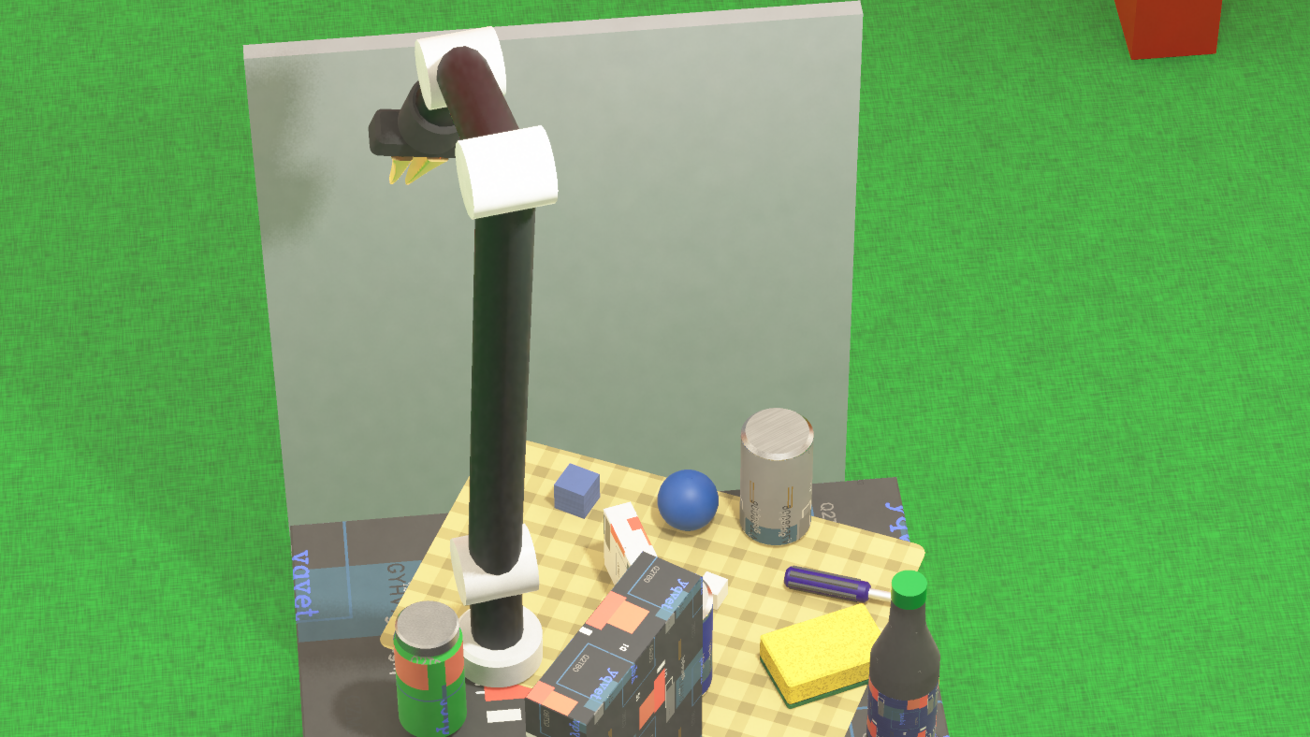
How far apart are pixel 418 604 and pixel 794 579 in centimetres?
37.1

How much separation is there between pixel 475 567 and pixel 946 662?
3.390 ft

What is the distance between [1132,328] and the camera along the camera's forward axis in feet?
16.257

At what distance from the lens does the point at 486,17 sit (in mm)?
5359

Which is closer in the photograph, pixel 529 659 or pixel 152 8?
pixel 529 659

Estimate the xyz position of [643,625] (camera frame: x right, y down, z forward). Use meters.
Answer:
(-0.010, 0.210, 3.458)

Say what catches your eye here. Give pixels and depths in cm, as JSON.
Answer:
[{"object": "block", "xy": [576, 491], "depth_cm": 390.4}, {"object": "screwdriver", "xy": [832, 585], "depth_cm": 383.8}]

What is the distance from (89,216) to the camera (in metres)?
5.100

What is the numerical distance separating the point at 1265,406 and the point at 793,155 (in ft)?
3.124

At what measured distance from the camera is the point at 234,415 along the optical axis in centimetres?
486.1

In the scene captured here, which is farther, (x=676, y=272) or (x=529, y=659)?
(x=676, y=272)

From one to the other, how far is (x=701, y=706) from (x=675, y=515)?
12.17 inches

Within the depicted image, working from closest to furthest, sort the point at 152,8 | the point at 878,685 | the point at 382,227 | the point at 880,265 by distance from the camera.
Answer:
the point at 878,685 → the point at 382,227 → the point at 880,265 → the point at 152,8

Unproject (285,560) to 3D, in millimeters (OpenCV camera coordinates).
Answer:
(-410, 213, 4701)

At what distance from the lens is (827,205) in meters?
4.192

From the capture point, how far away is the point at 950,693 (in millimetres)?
4559

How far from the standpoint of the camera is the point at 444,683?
368.1 centimetres

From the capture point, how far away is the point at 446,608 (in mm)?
3677
